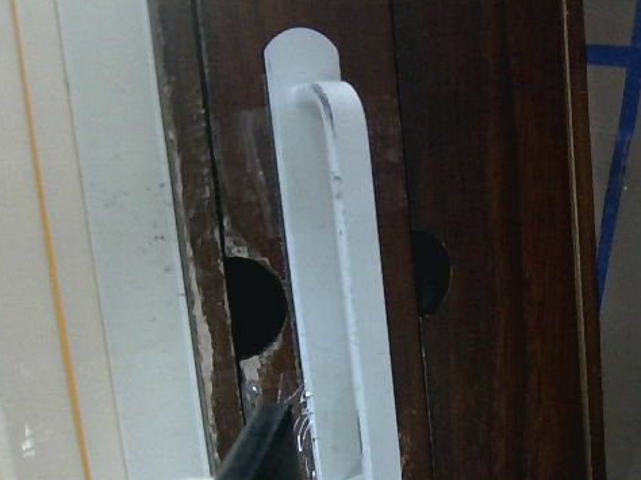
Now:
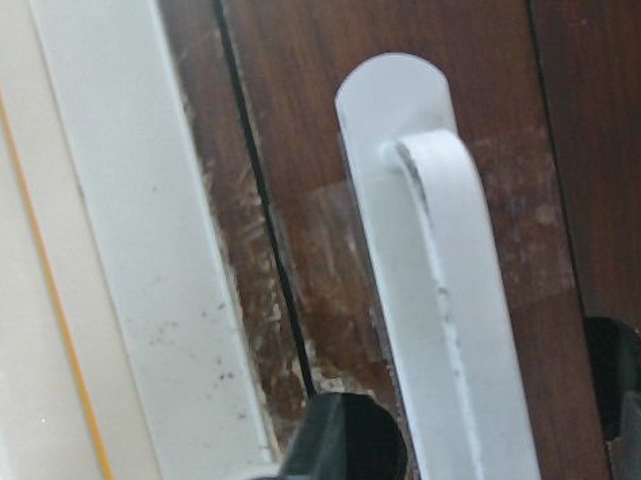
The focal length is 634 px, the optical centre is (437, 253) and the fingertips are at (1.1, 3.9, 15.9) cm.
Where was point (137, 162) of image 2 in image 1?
[114, 69]
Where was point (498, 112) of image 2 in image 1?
[368, 82]
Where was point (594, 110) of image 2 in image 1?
[428, 92]
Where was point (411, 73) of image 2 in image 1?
[317, 43]
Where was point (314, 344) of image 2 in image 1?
[230, 219]
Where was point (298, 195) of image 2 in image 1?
[230, 112]
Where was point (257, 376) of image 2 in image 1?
[188, 236]
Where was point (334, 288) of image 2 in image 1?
[248, 182]
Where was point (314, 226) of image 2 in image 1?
[239, 136]
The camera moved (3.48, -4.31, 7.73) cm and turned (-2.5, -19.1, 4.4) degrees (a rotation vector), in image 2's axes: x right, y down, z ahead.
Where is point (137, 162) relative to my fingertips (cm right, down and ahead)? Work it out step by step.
Match in image 1: (114, 69)
Lens distortion: small
Corrected for the turn = (114, 69) rotated by (2.5, 19.1, -4.4) degrees = (334, 75)
Disparity in x = 334 − 137 = 197 px
Pixels from centre = 334 − 437 = -103 px
Depth = (focal length × move right − pixels from centre × move ahead) / disparity = (634 × 3.48 − (-103) × 7.73) / 197 = (2206.32 − (-796.19)) / 197 = 3002.51 / 197 = 15.2 cm
Right of the camera = (x − centre x) × depth / focal length = (137 − 437) × 15.2 / 634 = -7.2 cm
Down from the camera = (y − centre y) × depth / focal length = (162 − 253) × 15.2 / 634 = -2.2 cm
Offset = (right, down, depth) − fingertips = (-7.2, -2.2, 15.2) − (1.1, 3.9, 15.9) = (-8.3, -6.1, -0.7) cm
Would closing now pinch that exact spot? no
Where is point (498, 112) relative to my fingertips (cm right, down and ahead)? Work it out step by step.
Match in image 1: (368, 82)
Lens distortion: small
Corrected for the turn = (368, 82) rotated by (2.5, 19.1, -4.4) degrees = (568, 46)
Disparity in x = 568 − 498 = 70 px
Pixels from centre = 568 − 437 = 131 px
Depth = (focal length × move right − pixels from centre × move ahead) / disparity = (634 × 3.48 − 131 × 7.73) / 70 = (2206.32 − 1012.63) / 70 = 1193.69 / 70 = 17.1 cm
Right of the camera = (x − centre x) × depth / focal length = (498 − 437) × 17.1 / 634 = 1.6 cm
Down from the camera = (y − centre y) × depth / focal length = (112 − 253) × 17.1 / 634 = -3.8 cm
Offset = (right, down, depth) − fingertips = (1.6, -3.8, 17.1) − (1.1, 3.9, 15.9) = (0.5, -7.7, 1.2) cm
Would closing now pinch that exact spot? no
